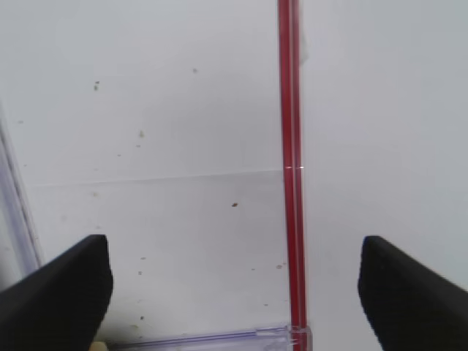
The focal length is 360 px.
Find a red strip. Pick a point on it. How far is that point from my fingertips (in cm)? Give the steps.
Where the fingertips would meet: pixel (235, 263), depth ≈ 11.9 cm
Red strip: pixel (297, 283), depth ≈ 23.5 cm
Forward = object depth − fingertip depth = 23.5 − 11.9 = 11.6 cm
Right of the fingertips ≈ 4.1 cm
Down from the fingertips ≈ 4.5 cm
Straight-line distance = √(forward² + right² + down²) = √(11.6² + 4.1² + 4.5²) = 13.1 cm
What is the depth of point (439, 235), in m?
0.226
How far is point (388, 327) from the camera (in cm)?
9.9
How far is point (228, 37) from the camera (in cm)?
18.7
